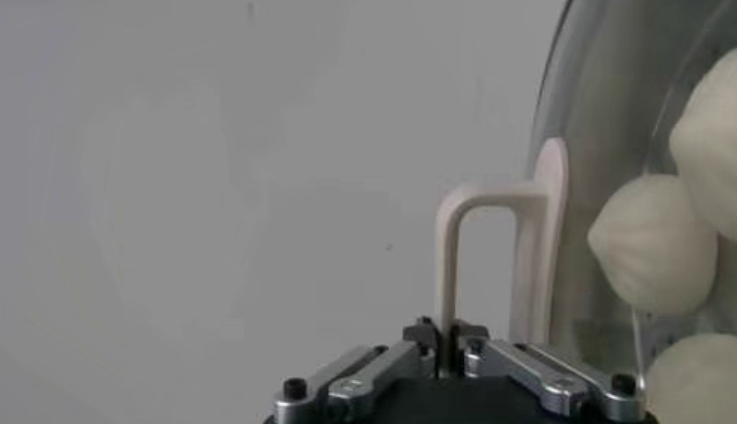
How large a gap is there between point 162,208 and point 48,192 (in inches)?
4.75

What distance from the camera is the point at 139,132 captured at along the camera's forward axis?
0.514 metres

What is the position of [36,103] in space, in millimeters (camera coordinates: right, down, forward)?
(-327, -108, 523)

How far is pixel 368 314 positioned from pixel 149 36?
0.347m

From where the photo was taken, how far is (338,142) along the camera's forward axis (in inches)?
19.39

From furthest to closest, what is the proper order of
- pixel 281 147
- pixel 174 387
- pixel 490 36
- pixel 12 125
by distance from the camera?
pixel 174 387 > pixel 12 125 > pixel 281 147 > pixel 490 36

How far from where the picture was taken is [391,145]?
48.8 cm

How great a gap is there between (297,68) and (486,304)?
303 millimetres

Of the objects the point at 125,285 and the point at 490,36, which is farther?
the point at 125,285

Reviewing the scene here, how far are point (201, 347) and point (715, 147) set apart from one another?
52.6cm

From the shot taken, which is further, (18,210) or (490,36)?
(18,210)

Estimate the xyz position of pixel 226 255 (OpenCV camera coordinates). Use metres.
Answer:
(-0.146, 0.046, 0.532)

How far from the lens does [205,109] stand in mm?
497

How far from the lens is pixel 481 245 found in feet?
1.648

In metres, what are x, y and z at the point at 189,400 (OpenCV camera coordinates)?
(-0.203, 0.215, 0.583)

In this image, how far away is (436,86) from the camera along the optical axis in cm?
47.1

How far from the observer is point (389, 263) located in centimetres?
51.6

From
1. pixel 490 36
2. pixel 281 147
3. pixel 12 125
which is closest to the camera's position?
pixel 490 36

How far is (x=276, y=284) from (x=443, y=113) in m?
0.247

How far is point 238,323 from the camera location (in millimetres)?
550

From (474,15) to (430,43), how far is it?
4.7cm

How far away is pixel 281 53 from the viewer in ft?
1.567

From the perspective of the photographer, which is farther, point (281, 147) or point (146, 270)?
point (146, 270)
